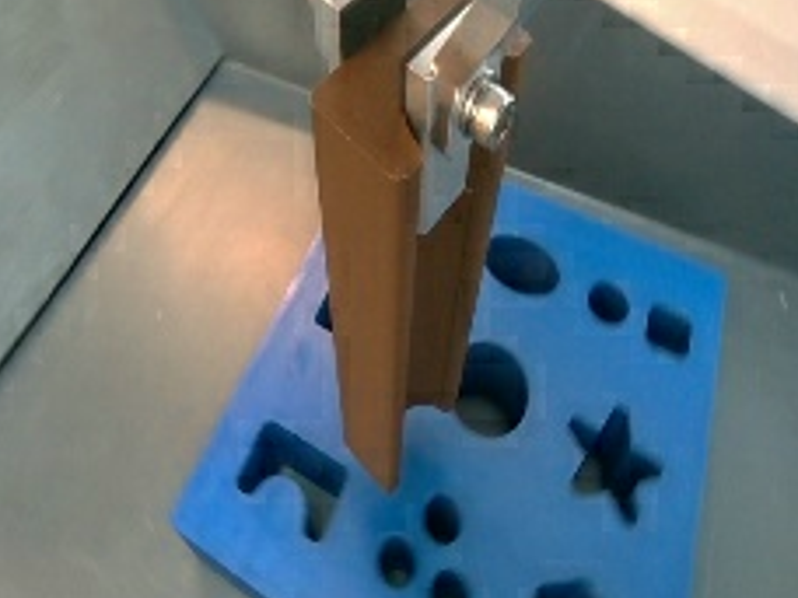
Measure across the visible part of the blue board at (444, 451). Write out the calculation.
Physical size ≈ 24.2 cm
Edge pixels: (221, 426), (701, 480)
Size in pixels = √((701 − 221)² + (480 − 426)²) = 483 px
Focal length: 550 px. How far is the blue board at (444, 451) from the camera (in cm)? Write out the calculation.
Depth = focal length × physical size / size in pixels = 550 × 24.2 / 483 = 27.6 cm
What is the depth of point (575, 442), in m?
0.275
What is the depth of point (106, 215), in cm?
42.1
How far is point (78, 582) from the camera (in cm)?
30.5
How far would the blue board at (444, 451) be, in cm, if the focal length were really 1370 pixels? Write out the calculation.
Depth = focal length × physical size / size in pixels = 1370 × 24.2 / 483 = 68.6 cm
